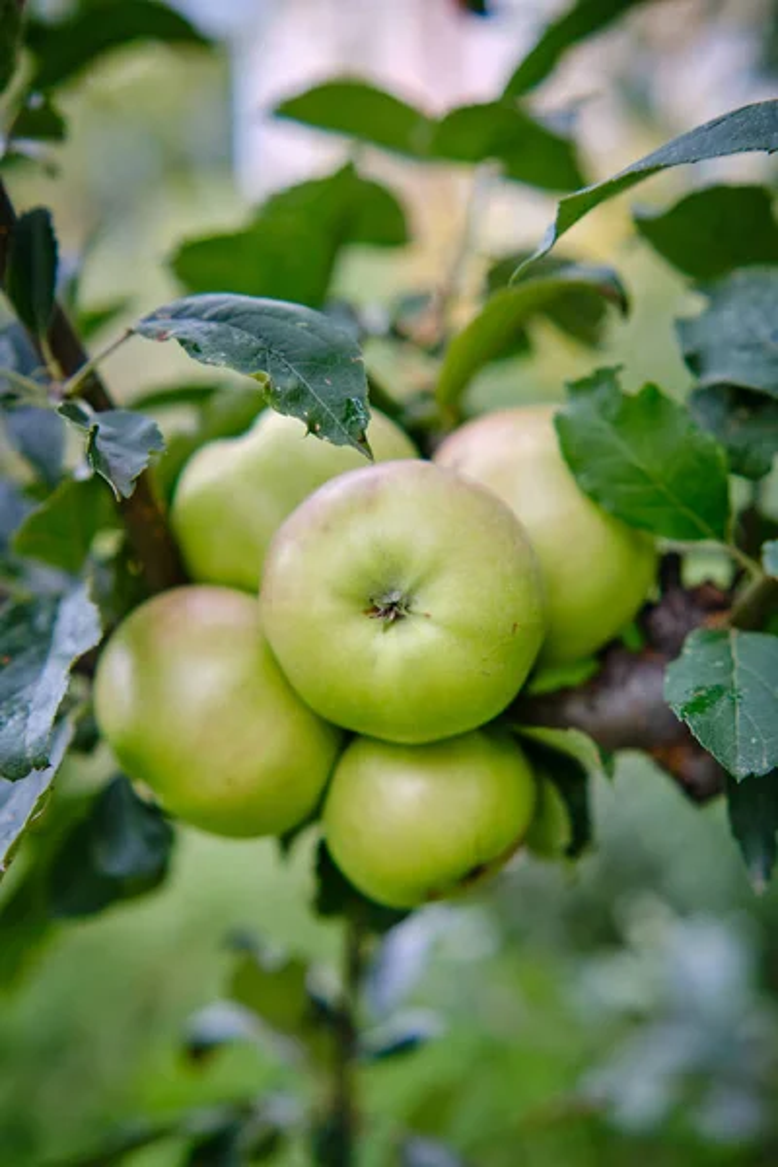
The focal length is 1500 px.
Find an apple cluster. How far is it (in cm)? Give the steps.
Location: (368, 644)
Edges: (139, 780), (598, 508)
Size in the image = √((598 − 139)² + (780 − 508)²) = 534 px
Physical size ≈ 13.6 cm
Distance = focal length × physical size ÷ size in the image = 1500 × 13.6 ÷ 534 = 38.2 cm
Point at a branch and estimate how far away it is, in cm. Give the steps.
Location: (642, 693)
Edges: (615, 749), (703, 584)
Size in the image = √((703 − 615)² + (749 − 584)²) = 187 px
Physical size ≈ 5.1 cm
Distance = focal length × physical size ÷ size in the image = 1500 × 5.1 ÷ 187 = 40.9 cm
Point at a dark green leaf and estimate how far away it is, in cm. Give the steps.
Location: (294, 240)
Edges: (181, 282), (397, 203)
Size in the image = √((397 − 181)² + (282 − 203)²) = 230 px
Physical size ≈ 7.3 cm
Distance = focal length × physical size ÷ size in the image = 1500 × 7.3 ÷ 230 = 47.6 cm
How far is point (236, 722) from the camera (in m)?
0.382
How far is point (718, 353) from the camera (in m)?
0.414
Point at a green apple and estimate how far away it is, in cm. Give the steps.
Location: (403, 601)
Edges: (286, 522), (522, 681)
Size in the image = √((522 − 286)² + (681 − 522)²) = 285 px
Physical size ≈ 6.9 cm
Distance = focal length × physical size ÷ size in the image = 1500 × 6.9 ÷ 285 = 36.3 cm
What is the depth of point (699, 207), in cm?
44.5
